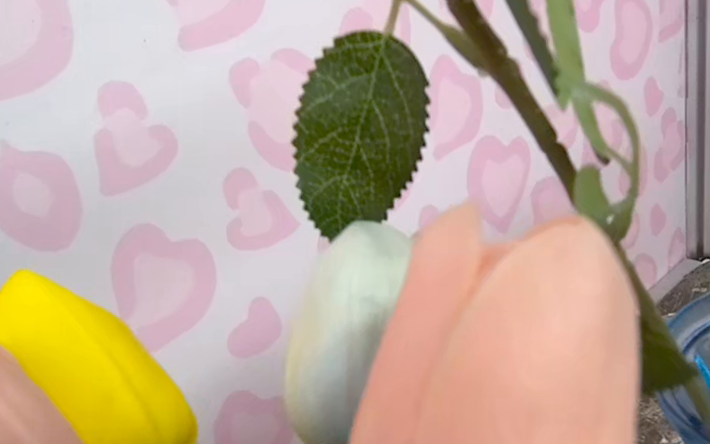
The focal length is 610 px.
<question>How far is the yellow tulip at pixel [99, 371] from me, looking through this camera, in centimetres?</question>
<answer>11.0</answer>
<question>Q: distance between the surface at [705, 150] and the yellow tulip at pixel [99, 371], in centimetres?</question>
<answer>68.1</answer>
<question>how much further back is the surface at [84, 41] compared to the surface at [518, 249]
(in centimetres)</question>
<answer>26.2</answer>
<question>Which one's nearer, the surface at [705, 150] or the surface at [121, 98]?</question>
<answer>surface at [121, 98]</answer>
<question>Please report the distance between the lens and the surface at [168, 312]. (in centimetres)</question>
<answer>35.9</answer>
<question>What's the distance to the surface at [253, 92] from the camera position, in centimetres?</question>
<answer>37.6</answer>
